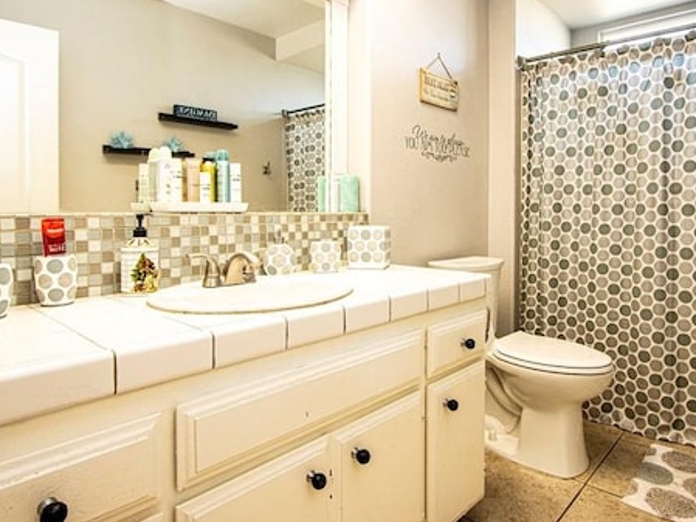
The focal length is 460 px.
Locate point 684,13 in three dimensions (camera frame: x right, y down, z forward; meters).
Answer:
(1.99, -1.47, 2.45)

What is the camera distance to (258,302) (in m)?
1.19

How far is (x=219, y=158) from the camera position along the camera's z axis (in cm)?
150

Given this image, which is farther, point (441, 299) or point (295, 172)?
point (295, 172)

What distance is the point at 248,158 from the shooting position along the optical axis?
158 cm

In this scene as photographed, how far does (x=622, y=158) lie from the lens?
2061 millimetres

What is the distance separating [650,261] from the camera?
2016mm

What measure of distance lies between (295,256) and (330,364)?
2.16ft

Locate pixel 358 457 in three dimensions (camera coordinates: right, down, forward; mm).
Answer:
(29, 437, 1037)

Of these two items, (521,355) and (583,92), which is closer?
(521,355)

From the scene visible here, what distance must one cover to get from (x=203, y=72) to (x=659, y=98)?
195cm

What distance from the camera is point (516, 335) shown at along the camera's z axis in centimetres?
207

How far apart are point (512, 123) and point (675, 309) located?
121 cm

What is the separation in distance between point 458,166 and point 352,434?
1.56 meters

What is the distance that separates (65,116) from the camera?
4.10 feet

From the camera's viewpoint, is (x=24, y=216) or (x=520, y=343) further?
(x=520, y=343)

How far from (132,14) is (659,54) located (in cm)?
212

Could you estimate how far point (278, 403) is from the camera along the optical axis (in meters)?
0.90

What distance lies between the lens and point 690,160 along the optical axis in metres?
1.88

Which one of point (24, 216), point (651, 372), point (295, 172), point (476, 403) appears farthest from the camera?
point (651, 372)

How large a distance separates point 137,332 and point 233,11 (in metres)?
1.16

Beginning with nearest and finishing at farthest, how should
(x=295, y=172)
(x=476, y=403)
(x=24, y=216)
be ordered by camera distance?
(x=24, y=216), (x=476, y=403), (x=295, y=172)

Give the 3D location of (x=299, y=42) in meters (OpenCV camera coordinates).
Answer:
(-0.17, -0.81, 1.70)
